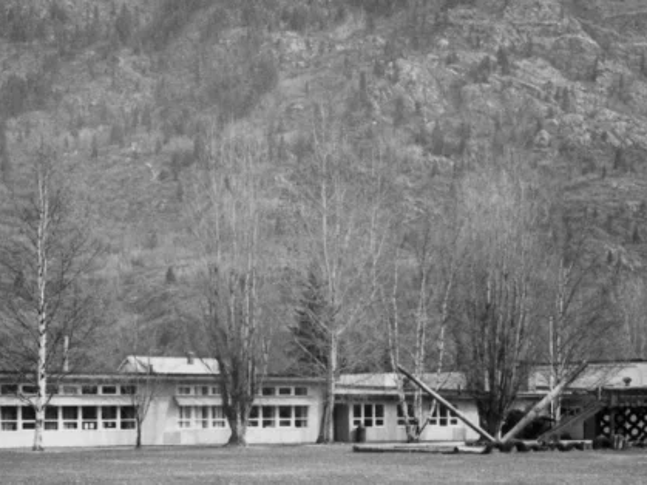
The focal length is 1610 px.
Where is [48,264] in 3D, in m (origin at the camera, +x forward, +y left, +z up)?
(69.24, 11.83, -0.96)

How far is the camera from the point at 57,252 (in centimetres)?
6600

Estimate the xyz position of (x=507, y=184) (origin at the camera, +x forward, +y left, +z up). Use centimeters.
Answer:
(6841, -779, 245)

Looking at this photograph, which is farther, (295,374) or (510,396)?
(295,374)

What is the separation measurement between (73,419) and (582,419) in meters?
22.5

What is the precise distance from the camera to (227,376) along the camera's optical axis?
6533 centimetres

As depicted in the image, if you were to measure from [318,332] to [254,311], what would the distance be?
12.7 metres

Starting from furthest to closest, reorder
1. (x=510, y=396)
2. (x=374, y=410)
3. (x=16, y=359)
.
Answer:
(x=374, y=410) → (x=16, y=359) → (x=510, y=396)

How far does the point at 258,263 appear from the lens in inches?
2757

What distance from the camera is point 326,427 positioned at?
69.4 meters

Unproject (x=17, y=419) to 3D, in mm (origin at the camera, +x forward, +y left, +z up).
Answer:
(67476, 12827, -7418)

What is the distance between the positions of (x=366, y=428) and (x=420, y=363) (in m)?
7.18

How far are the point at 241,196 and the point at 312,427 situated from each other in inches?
502

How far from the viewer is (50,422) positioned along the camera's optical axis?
2672 inches

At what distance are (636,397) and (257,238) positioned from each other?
1816cm

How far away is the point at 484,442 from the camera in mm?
53881

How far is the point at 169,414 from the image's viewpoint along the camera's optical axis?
234 ft

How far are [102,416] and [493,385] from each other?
22745mm

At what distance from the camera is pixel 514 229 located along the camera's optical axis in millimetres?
64534

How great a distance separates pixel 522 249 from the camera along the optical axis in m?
64.5

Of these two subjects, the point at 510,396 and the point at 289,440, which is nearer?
the point at 510,396

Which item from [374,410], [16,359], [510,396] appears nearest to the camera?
[510,396]
